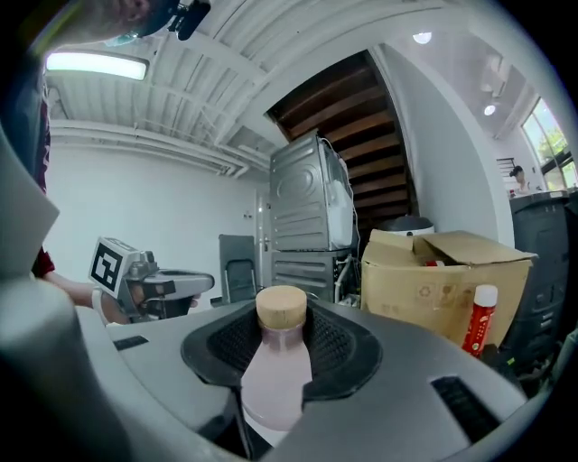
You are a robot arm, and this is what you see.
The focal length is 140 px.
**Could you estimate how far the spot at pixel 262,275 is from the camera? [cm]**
248 centimeters

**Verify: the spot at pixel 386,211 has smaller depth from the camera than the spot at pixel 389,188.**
No

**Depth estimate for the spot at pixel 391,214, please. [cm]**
181 centimeters

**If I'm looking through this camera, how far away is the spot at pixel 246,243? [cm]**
220 centimeters

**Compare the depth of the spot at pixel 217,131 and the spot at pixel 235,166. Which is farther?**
The spot at pixel 235,166

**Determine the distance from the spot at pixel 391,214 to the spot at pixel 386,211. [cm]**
8 centimeters

